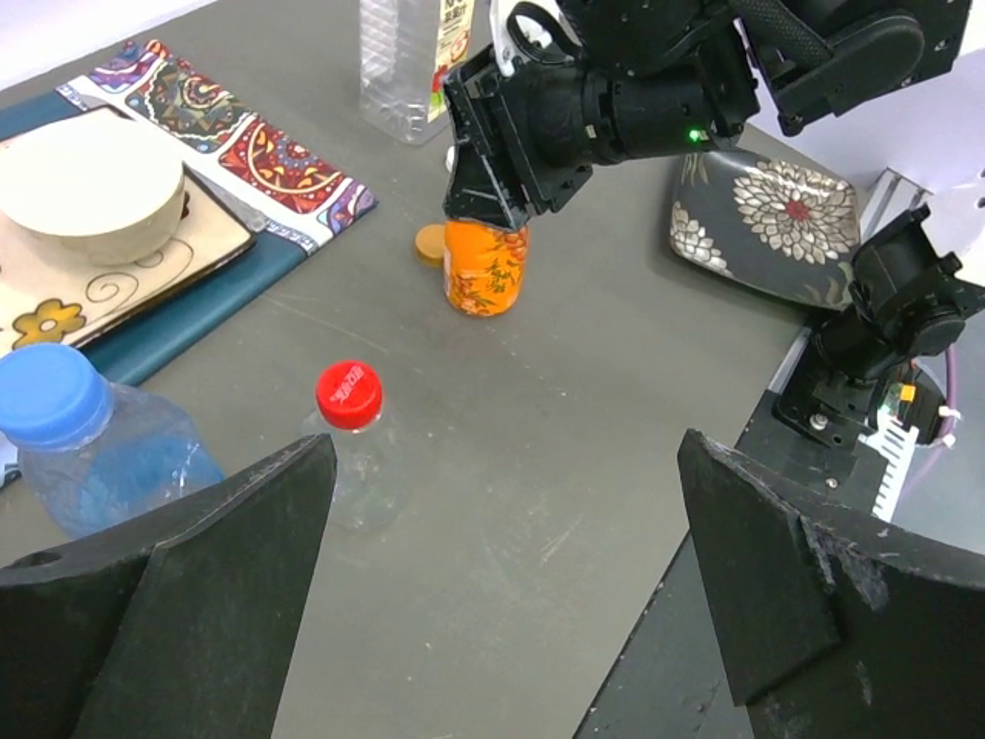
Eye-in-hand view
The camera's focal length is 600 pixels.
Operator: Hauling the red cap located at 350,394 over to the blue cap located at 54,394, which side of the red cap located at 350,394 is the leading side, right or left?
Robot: left
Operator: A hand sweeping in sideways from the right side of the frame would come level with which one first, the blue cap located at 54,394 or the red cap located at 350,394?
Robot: the red cap
